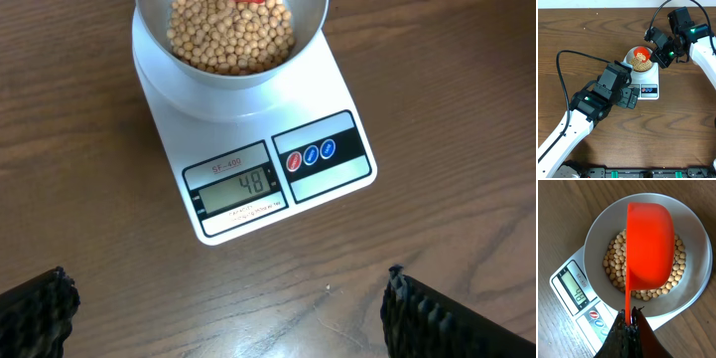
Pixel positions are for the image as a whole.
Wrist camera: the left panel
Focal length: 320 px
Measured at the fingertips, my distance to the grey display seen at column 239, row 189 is 6.1 in.
